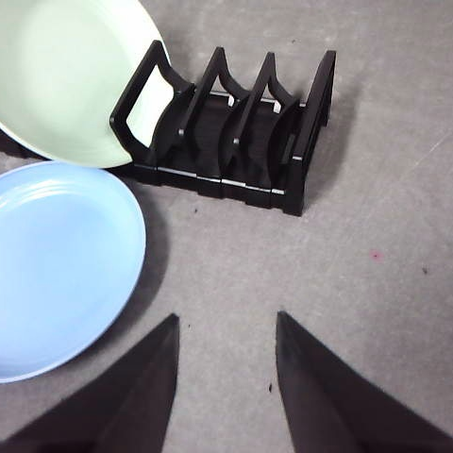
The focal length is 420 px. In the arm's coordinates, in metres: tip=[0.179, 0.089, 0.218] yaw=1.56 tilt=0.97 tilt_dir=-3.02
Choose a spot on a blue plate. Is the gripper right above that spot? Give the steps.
Blue plate: pixel (30, 269)
Going straight down, the gripper lands at: (281, 430)
Offset right in the picture ≈ -0.204 m
Offset up in the picture ≈ 0.126 m
Picture right, in the arm's axes = (cos(yaw), sin(yaw)) = (cos(1.56), sin(1.56)) = (0.011, 1.000)
Picture up, in the arm's axes = (-sin(yaw), cos(yaw)) = (-1.000, 0.011)
Move = offset right * picture right + offset up * picture up = -0.204 * (0.011, 1.000) + 0.126 * (-1.000, 0.011) = (-0.128, -0.203) m
Target = tip + move = (0.179, 0.089) + (-0.128, -0.203) = (0.051, -0.114) m
Distance to move = sqrt((-0.128)^2 + (-0.203)^2) = 0.240 m
Lined up (within 0.02 m)? 0.240 >= 0.02, so no
